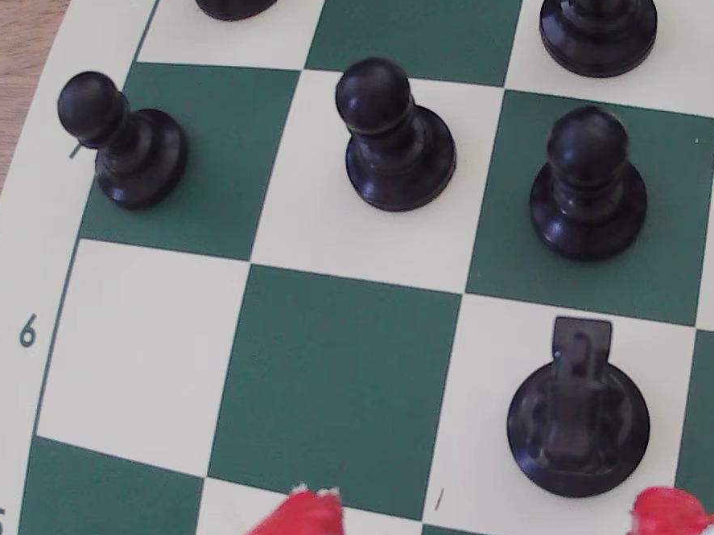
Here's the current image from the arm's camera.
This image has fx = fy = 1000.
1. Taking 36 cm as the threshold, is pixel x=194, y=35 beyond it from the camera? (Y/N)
N
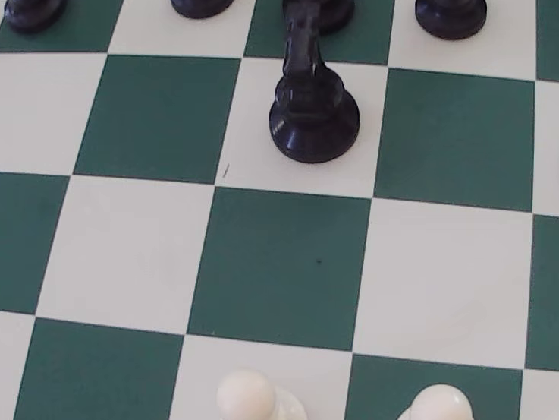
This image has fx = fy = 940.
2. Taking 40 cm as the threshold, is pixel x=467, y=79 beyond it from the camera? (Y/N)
N
